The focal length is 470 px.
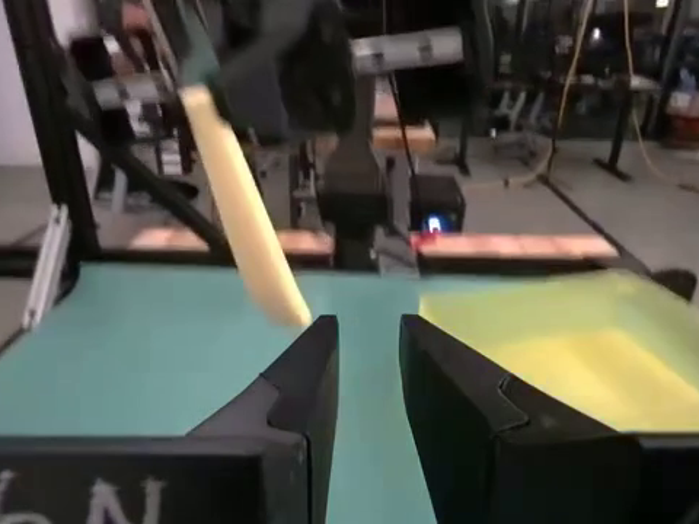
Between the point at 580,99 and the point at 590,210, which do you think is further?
the point at 580,99

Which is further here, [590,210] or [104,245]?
[590,210]

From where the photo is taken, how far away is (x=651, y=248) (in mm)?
2797

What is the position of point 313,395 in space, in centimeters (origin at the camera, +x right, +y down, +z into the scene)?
(-0.5, 1.9, 6.8)

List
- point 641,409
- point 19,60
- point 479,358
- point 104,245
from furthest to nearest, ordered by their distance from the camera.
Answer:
point 104,245, point 19,60, point 641,409, point 479,358

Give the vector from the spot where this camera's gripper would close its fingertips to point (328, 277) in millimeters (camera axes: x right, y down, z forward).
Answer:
(-35, 2, 516)

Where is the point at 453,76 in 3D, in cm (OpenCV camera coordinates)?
(4.6, -8.2, 21.1)

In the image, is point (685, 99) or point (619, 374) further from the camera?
point (685, 99)

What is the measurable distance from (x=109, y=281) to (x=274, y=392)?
62.0 cm

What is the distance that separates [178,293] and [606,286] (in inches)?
19.52

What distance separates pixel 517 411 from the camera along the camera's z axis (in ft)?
0.218

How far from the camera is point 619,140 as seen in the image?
174.29 inches

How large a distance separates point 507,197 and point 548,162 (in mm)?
1123

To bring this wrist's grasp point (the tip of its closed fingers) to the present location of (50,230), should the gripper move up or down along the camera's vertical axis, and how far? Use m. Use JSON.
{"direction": "up", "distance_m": 0.056}

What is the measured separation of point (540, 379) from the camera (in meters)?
0.462

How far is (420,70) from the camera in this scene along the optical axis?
8.32 inches

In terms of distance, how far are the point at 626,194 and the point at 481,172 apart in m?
1.138

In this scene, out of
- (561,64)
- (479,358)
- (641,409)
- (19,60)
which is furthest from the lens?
(561,64)

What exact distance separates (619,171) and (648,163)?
1.579 ft

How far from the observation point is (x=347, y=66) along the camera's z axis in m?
0.197

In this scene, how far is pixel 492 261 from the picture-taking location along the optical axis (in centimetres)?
67.8

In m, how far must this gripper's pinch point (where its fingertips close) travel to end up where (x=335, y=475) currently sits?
0.287

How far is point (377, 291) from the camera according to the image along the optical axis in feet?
1.947

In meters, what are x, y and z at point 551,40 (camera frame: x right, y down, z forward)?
(1.767, -1.948, 4.176)

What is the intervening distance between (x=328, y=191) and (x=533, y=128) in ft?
15.166

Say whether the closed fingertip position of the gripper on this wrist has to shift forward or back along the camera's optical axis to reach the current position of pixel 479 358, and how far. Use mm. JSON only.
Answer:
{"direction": "back", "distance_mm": 25}

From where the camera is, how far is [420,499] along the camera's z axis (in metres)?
0.341
